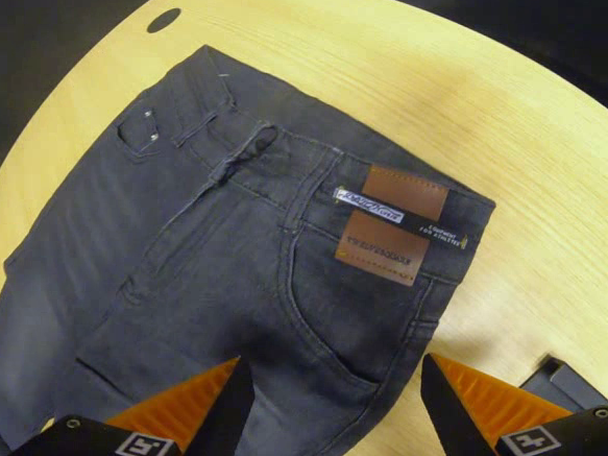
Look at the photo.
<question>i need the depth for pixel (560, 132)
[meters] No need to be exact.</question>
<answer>0.18 meters.</answer>
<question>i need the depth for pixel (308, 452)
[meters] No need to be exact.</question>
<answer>0.16 meters.</answer>
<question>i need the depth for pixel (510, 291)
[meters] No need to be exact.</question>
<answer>0.17 meters.</answer>
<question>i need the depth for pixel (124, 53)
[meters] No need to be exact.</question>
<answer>0.36 meters.</answer>
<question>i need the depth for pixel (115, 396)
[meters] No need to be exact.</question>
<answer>0.19 meters.</answer>
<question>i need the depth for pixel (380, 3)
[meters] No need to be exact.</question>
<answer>0.26 meters.</answer>
